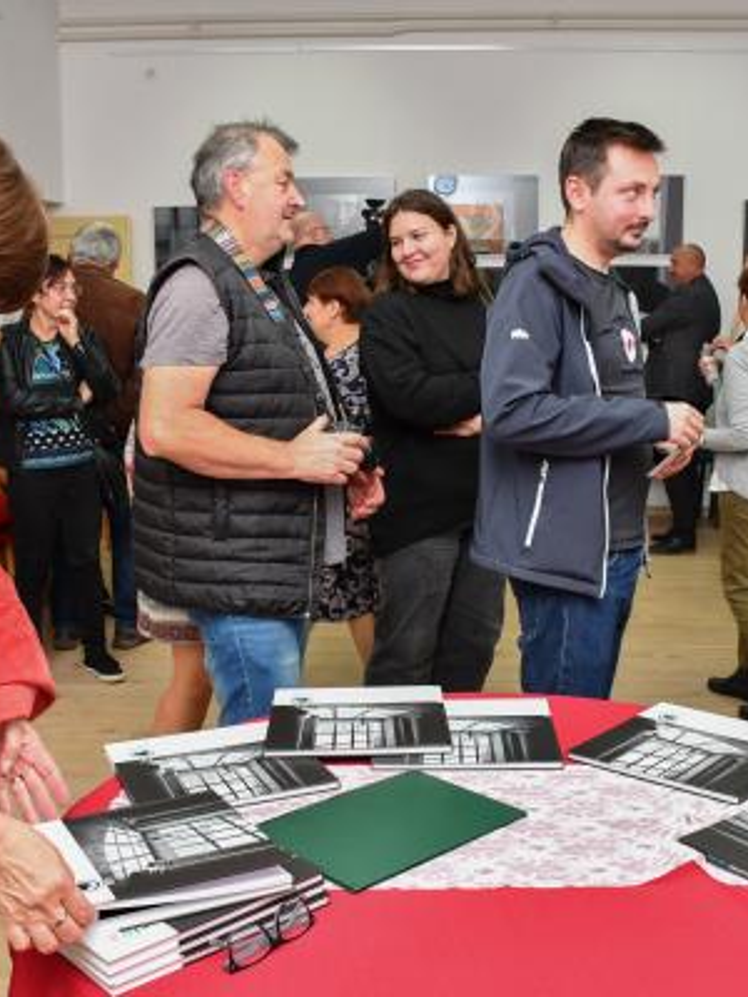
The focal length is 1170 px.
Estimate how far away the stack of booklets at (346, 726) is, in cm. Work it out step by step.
Edges: (267, 721), (448, 721)
Actual span: about 25.5 cm
Span in pixels = 448 - 267 = 181 px
Depth = focal length * actual span / span in pixels = 1170 * 25.5 / 181 = 164.8 cm
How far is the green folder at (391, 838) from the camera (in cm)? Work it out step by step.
Edges: (261, 828), (523, 811)
Actual span: about 30.2 cm
Span in pixels = sqrt((523 - 261)^2 + (828 - 811)^2) = 263 px
Depth = focal length * actual span / span in pixels = 1170 * 30.2 / 263 = 134.3 cm
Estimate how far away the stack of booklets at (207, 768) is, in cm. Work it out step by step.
Edges: (121, 792), (328, 767)
Actual span: about 26.8 cm
Span in pixels = sqrt((328 - 121)^2 + (792 - 767)^2) = 209 px
Depth = focal length * actual span / span in pixels = 1170 * 26.8 / 209 = 150.0 cm
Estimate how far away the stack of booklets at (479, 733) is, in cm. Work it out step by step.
Edges: (373, 759), (564, 759)
Actual span: about 26.1 cm
Span in pixels = 564 - 373 = 191 px
Depth = focal length * actual span / span in pixels = 1170 * 26.1 / 191 = 159.9 cm
